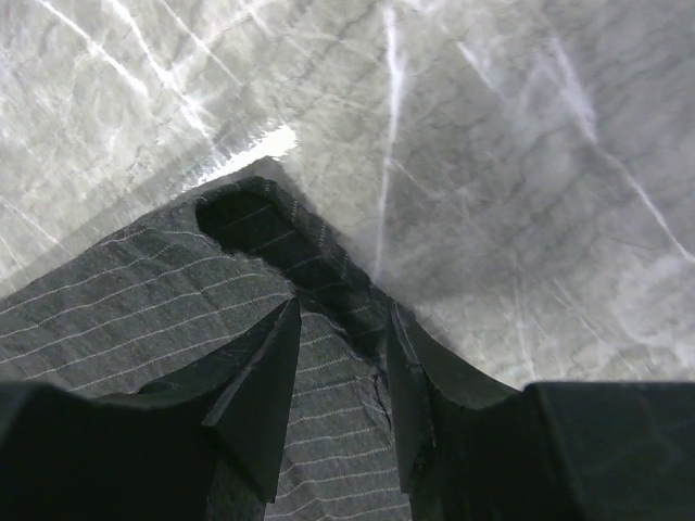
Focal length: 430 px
Prompt: What's the range from the camera to point (254, 371), in mm?
Response: Around 88 mm.

Prompt: What's the range from the camera to the folded hem @ (272, 217), in mm?
Response: Around 148 mm.

Prompt: What's the range from the camera to point (70, 319), in mm?
Response: Around 178 mm.

Prompt: What's the range from the camera to point (114, 363), in mm?
Response: Around 185 mm.

Prompt: What's the range from the camera to point (525, 168), in mm?
Response: Around 132 mm.

Prompt: What's the range from the camera to point (276, 340), in mm?
Response: Around 109 mm.

Prompt: Which is at a greater distance from the camera, point (641, 175) or point (303, 503)?
Response: Point (303, 503).

